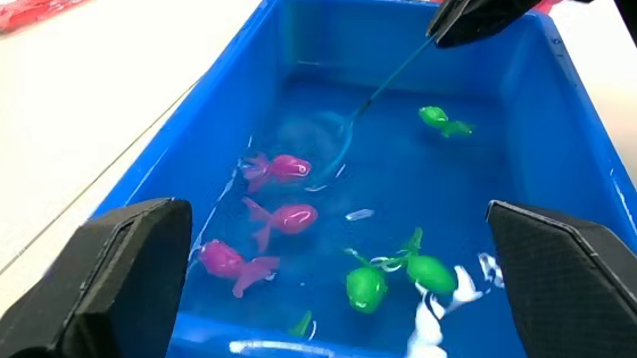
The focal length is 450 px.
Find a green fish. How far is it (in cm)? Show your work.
Position in the image: (365, 282)
Opposite edges: (346, 281), (385, 281)
Size in the image = 385 - 346 = 39 px
True size ≈ 1.7 cm
Distance = focal length * true size / size in the image = 450 * 1.7 / 39 = 19.6 cm
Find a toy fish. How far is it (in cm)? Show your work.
Position in the image: (287, 168)
Opposite edges: (243, 177), (301, 159)
Size in the image = sqrt((301 - 243)^2 + (177 - 159)^2) = 61 px
True size ≈ 3.5 cm
Distance = focal length * true size / size in the image = 450 * 3.5 / 61 = 25.8 cm
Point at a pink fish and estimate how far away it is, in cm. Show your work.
Position in the image: (221, 259)
Opposite edges: (200, 261), (263, 279)
Size in the image = sqrt((263 - 200)^2 + (279 - 261)^2) = 66 px
True size ≈ 3.3 cm
Distance = focal length * true size / size in the image = 450 * 3.3 / 66 = 22.5 cm
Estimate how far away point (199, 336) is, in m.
0.128
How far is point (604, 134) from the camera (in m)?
0.195
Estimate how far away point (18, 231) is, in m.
0.252
